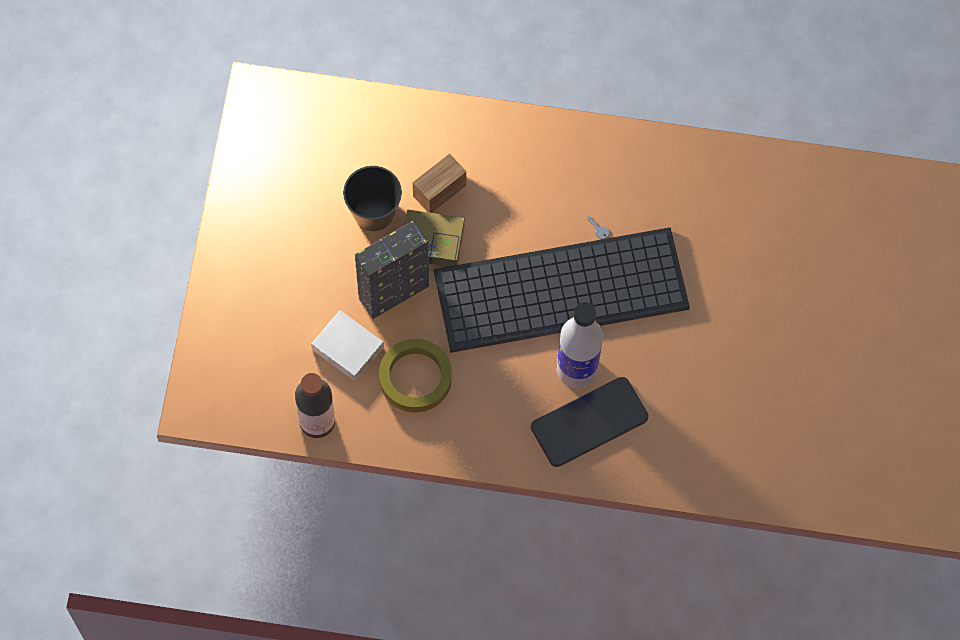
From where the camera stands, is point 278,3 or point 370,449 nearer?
point 370,449

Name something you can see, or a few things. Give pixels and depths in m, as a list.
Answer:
- bottle (580,348): 3.584 m

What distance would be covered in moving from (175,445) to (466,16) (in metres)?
0.988

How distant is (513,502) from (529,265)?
80.0 centimetres

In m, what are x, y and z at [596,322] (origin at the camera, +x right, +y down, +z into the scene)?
(0.164, 0.004, 3.601)

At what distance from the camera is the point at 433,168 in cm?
379.0

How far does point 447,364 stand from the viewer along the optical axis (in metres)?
3.711

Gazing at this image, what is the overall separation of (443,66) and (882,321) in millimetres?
1287

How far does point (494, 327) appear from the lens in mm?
3739

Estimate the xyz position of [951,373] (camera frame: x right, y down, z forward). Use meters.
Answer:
(0.688, 0.078, 3.741)

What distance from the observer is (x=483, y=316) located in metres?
3.745

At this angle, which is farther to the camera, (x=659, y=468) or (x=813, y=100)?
(x=813, y=100)

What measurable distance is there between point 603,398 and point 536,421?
104 millimetres

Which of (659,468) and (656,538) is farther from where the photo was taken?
(656,538)

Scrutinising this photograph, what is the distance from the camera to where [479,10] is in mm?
4809

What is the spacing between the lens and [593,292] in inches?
148.06

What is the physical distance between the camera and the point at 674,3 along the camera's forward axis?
4.819 meters

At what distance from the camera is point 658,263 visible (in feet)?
12.396
